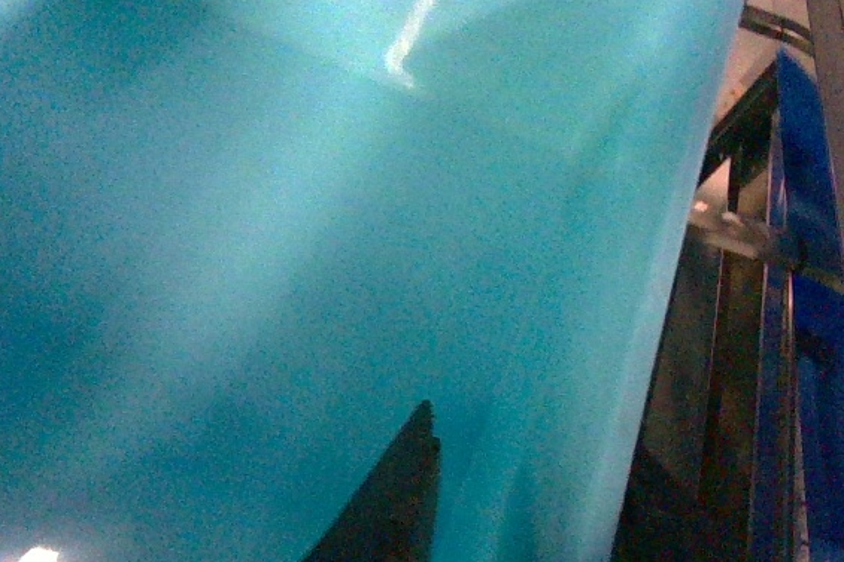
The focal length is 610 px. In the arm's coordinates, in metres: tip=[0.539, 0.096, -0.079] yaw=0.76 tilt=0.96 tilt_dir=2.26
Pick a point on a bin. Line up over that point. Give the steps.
Bin: at (266, 210)
Going straight down, the gripper lands at: (466, 462)
Offset right in the picture ≈ -0.060 m
Offset up in the picture ≈ 0.070 m
Picture right, in the arm's axes = (cos(yaw), sin(yaw)) = (cos(0.76), sin(0.76)) = (0.725, 0.689)
Picture up, in the arm's axes = (-sin(yaw), cos(yaw)) = (-0.689, 0.725)
Move = offset right × picture right + offset up × picture up = -0.060 × (0.725, 0.689) + 0.070 × (-0.689, 0.725) = (-0.092, 0.009) m
Goal = tip + move = (0.539, 0.096) + (-0.092, 0.009) = (0.447, 0.105) m
Length of the move = √((-0.092)² + 0.009²) = 0.092 m
Lined up before moving (within 0.02 m)? 0.092 ≥ 0.02, so no
